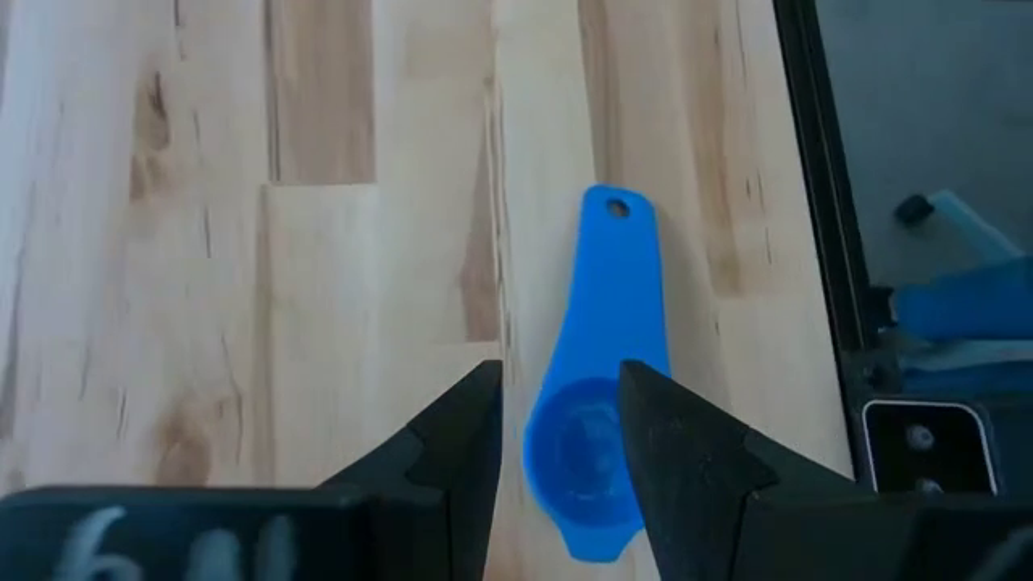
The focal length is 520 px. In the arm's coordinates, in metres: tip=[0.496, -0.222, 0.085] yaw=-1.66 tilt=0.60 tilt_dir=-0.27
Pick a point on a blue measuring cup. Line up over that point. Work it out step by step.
Blue measuring cup: at (575, 467)
Going straight down, the gripper lands at: (526, 399)
Gap right in the image ~ 0.018 m
Gap up in the image ~ -0.022 m
Image right, in the arm's axes = (cos(yaw), sin(yaw)) = (cos(-1.66), sin(-1.66)) = (-0.089, -0.996)
Image up, in the arm's axes = (-sin(yaw), cos(yaw)) = (0.996, -0.089)
Move = gap right * image right + gap up * image up = 0.018 * (-0.089, -0.996) + (-0.022) * (0.996, -0.089) = (-0.024, -0.016) m
Target = tip + move = (0.496, -0.222) + (-0.024, -0.016) = (0.472, -0.238) m
Length of the move = sqrt((-0.024)**2 + (-0.016)**2) = 0.029 m
Lined up to begin with (within 0.02 m)? 0.029 >= 0.02, so no
